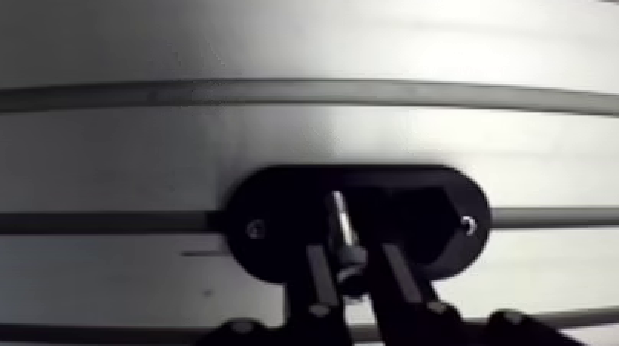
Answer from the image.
The actual distance between the surface at (131, 274) and the table at pixel (213, 42) is close to 3.8 inches.
Looking at the surface at (331, 313) and the bolt at pixel (340, 227), the one further back is the bolt at pixel (340, 227).
The segment joining the bolt at pixel (340, 227) and the black oval plate at pixel (448, 201) has a length of 2.1 inches.
As far as I can tell, the surface at (523, 20) is 8.7 inches from the camera.
As far as I can tell, the black oval plate at pixel (448, 201) is 8.8 inches from the camera.
